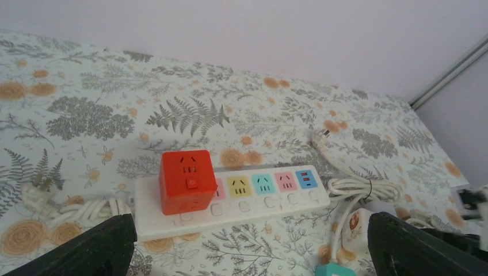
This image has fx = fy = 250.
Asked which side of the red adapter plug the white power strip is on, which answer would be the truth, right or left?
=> Right
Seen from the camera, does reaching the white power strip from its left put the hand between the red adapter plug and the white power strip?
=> Yes
